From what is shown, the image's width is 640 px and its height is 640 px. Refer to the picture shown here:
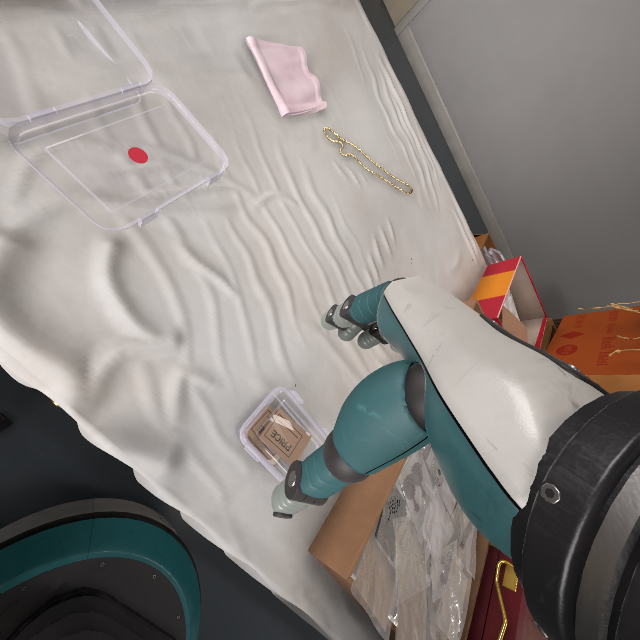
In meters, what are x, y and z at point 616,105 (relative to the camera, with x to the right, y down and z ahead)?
(1.894, -1.370, 1.903)

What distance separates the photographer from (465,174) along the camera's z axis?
2.60 m

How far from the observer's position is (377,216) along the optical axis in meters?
0.48

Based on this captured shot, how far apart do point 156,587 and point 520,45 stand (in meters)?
3.21

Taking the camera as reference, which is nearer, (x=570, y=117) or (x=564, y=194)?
(x=570, y=117)

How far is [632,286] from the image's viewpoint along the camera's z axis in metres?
2.44

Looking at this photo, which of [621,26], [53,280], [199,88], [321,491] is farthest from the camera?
[621,26]

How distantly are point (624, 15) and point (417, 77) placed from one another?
1185mm

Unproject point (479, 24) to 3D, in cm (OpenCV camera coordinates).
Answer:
(107.9, -199.9, 201.5)

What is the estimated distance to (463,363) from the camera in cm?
8.1

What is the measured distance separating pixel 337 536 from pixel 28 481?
2.777 ft

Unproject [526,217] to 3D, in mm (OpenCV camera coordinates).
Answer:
(1771, -879, 2555)

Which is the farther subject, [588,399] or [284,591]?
[284,591]

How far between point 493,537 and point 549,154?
3018mm

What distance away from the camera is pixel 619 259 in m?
2.38

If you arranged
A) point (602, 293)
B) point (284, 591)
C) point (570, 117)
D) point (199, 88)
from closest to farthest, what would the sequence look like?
point (284, 591) < point (199, 88) < point (570, 117) < point (602, 293)

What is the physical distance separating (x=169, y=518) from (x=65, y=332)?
0.92 meters

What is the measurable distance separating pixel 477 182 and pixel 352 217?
2.72 meters

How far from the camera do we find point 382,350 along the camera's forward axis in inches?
17.03

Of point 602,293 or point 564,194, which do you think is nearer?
point 564,194

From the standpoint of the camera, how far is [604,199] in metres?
2.21

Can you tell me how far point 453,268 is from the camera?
2.008ft

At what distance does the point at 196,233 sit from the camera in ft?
0.96
